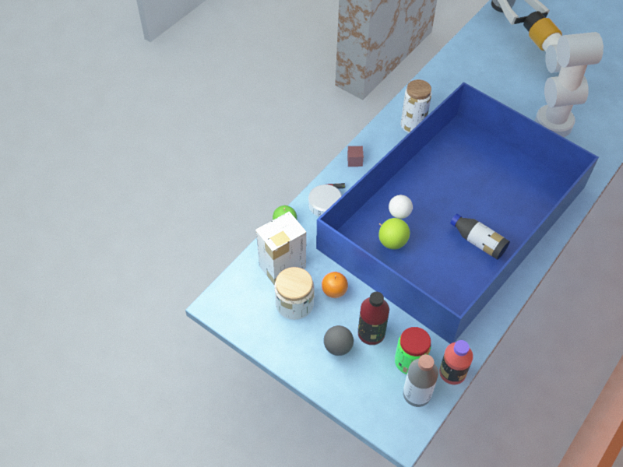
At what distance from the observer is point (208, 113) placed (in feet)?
10.048

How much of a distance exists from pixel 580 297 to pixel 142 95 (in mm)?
1826

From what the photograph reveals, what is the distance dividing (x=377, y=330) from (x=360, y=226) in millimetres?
332

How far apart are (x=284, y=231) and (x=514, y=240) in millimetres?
583

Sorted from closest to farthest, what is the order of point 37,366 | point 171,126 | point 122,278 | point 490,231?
1. point 490,231
2. point 37,366
3. point 122,278
4. point 171,126

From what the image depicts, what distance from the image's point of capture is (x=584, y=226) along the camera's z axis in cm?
275.9

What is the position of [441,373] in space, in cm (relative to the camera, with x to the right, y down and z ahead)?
(28.2, 30.5, 169.2)

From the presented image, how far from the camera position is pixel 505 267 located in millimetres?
1733

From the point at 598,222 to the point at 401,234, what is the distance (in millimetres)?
1236

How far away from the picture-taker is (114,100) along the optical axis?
3098 mm

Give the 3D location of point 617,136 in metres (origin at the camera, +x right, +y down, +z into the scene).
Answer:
(0.832, -0.263, 2.116)

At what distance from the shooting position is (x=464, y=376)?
1.669 m

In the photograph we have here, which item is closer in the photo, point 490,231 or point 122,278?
point 490,231

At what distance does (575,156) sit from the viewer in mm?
1958

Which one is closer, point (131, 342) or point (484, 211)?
point (484, 211)

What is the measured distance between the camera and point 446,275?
1.848m

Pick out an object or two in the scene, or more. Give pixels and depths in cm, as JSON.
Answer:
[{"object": "jar", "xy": [294, 293], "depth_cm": 170.8}, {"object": "bottle", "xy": [480, 236], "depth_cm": 185.7}]

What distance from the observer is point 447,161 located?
6.744ft
